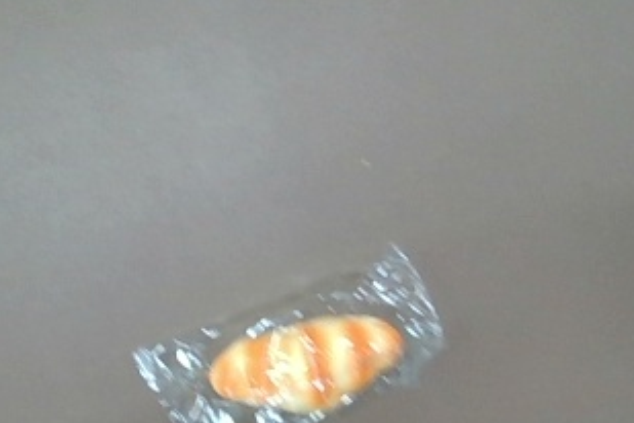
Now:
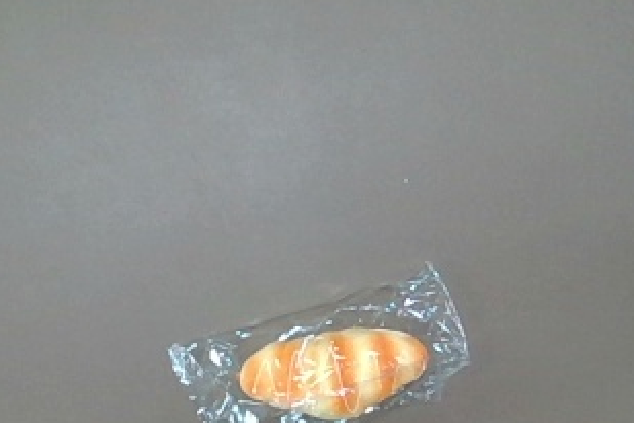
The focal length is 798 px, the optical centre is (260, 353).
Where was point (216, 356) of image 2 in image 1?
[184, 357]
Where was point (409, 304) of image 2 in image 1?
[378, 289]
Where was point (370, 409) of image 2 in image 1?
[348, 400]
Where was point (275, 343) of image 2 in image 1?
[245, 339]
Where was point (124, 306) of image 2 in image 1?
[84, 313]
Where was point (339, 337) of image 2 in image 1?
[310, 328]
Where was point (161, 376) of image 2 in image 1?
[128, 382]
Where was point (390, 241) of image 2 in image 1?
[355, 226]
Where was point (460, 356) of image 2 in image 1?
[434, 338]
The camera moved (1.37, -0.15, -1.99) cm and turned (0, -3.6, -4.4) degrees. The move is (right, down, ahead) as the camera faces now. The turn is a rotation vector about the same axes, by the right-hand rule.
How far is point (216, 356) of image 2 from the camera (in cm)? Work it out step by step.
Same point in image 1: (184, 357)
Lens distortion: small
With the camera's turn undone = (184, 357) rotated by (0, 3.6, 4.4) degrees = (234, 353)
Parallax in x = 234 − 216 = 18 px
Pixels from centre = 234 − 260 = -26 px
Depth = (focal length × move right − pixels from centre × move ahead) ÷ parallax = (798 × 1.37 − (-26) × (-1.99)) ÷ 18 = (1093.26 − 51.74) ÷ 18 = 1041.52 ÷ 18 = 57.9 cm
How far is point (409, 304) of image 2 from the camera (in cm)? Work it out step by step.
Same point in image 1: (378, 289)
Lens distortion: small
With the camera's turn undone = (378, 289) rotated by (0, 3.6, 4.4) degrees = (434, 300)
Parallax in x = 434 − 409 = 25 px
Pixels from centre = 434 − 260 = 174 px
Depth = (focal length × move right − pixels from centre × move ahead) ÷ parallax = (798 × 1.37 − 174 × (-1.99)) ÷ 25 = (1093.26 − (-346.26)) ÷ 25 = 1439.52 ÷ 25 = 57.6 cm
